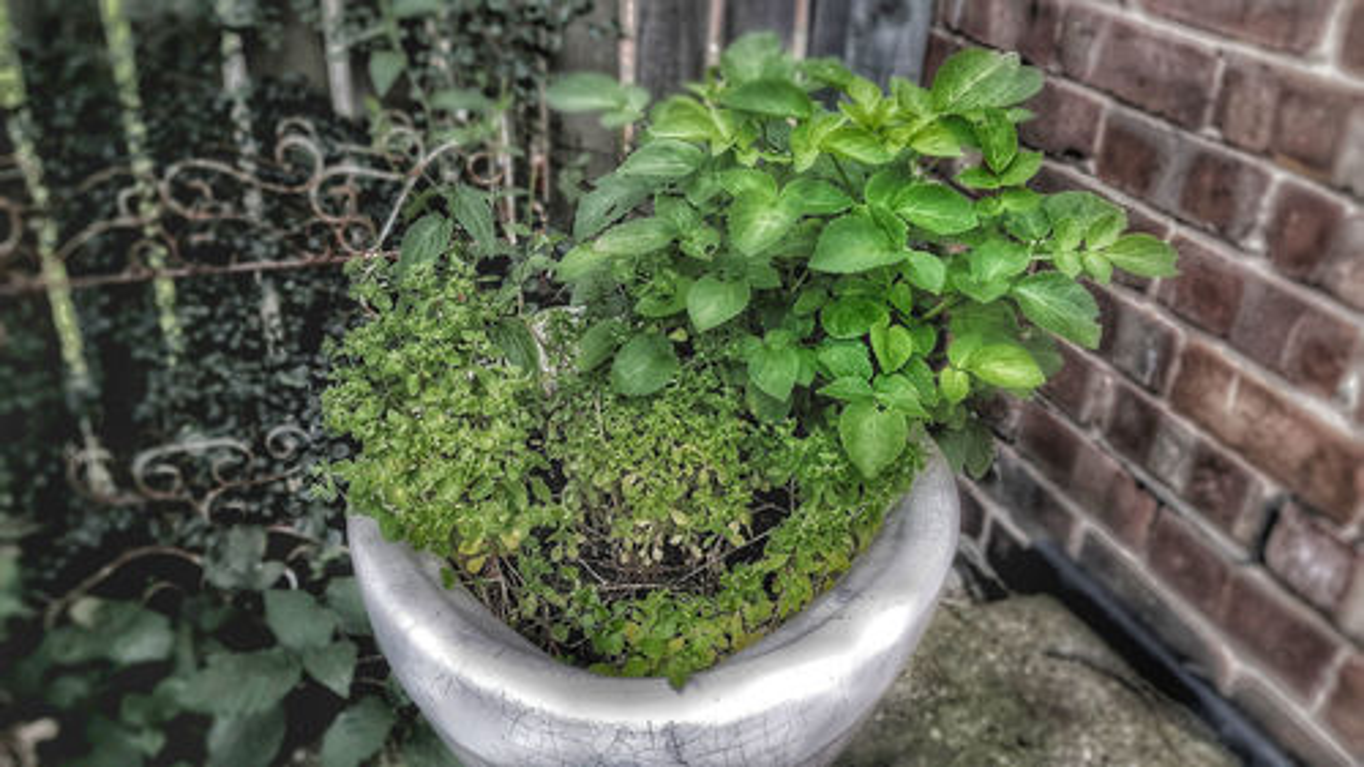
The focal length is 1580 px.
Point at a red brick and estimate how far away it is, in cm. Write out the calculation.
Pixel: (1155, 72)
Opposite edges: (1100, 45), (1212, 96)
Apparent size = sqrt((1212 - 1100)**2 + (96 - 45)**2) = 123 px
Physical size ~ 10.5 cm
Distance = focal length * physical size / apparent size = 1580 * 10.5 / 123 = 134.9 cm
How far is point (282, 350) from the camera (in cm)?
167.1
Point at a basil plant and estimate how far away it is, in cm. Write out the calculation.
Pixel: (844, 247)
Opposite edges: (576, 214), (1171, 274)
Apparent size = sqrt((1171 - 576)**2 + (274 - 214)**2) = 598 px
Physical size ~ 44.2 cm
Distance = focal length * physical size / apparent size = 1580 * 44.2 / 598 = 116.8 cm
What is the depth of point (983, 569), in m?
1.74
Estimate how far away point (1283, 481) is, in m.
1.33
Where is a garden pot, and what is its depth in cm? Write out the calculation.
Pixel: (650, 713)
Opposite edges: (399, 681), (917, 637)
Apparent size = sqrt((917 - 399)**2 + (681 - 637)**2) = 520 px
Physical size ~ 36.0 cm
Distance = focal length * physical size / apparent size = 1580 * 36.0 / 520 = 109.4 cm
